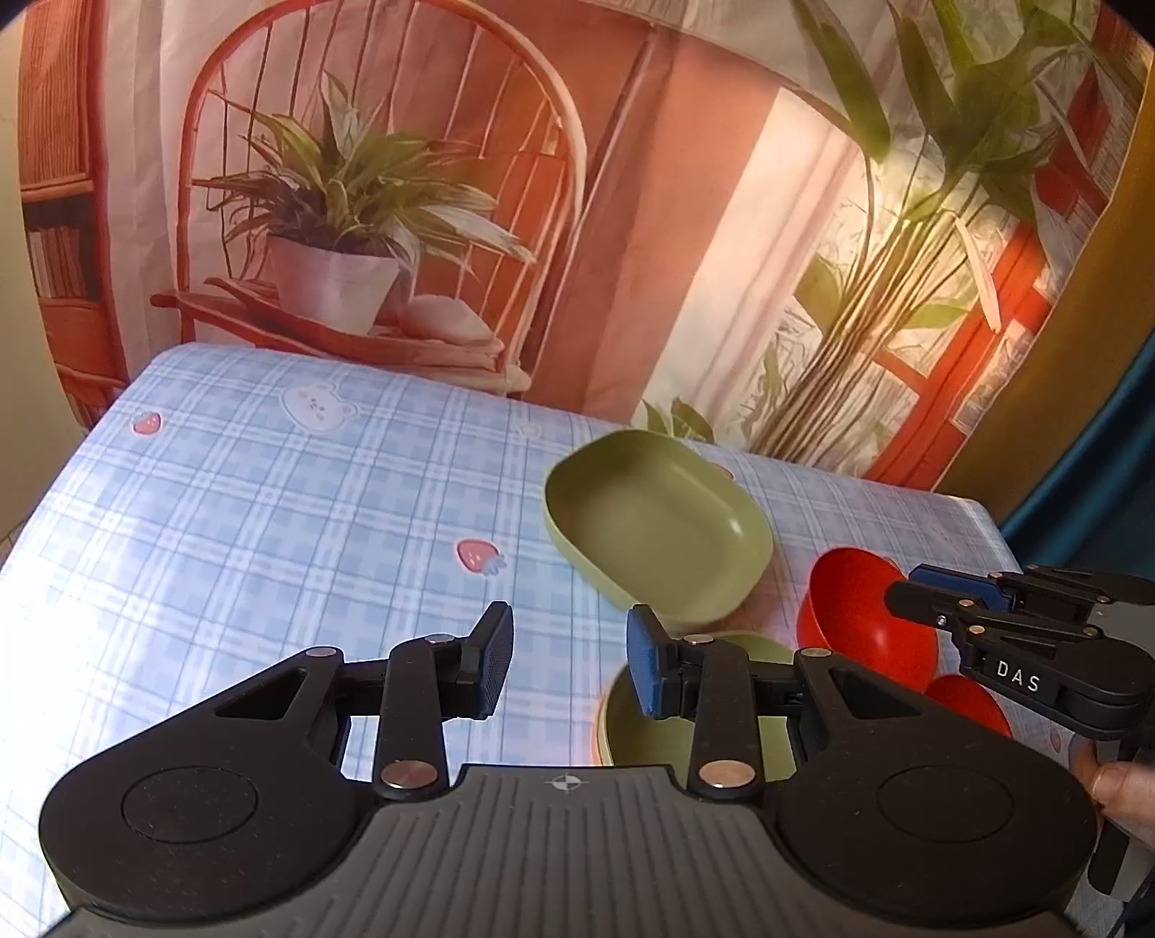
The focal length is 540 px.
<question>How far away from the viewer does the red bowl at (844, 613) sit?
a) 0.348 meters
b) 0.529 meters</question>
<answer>a</answer>
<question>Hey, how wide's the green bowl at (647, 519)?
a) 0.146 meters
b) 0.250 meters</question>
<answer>a</answer>
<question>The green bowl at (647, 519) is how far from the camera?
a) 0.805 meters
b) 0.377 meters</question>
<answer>b</answer>
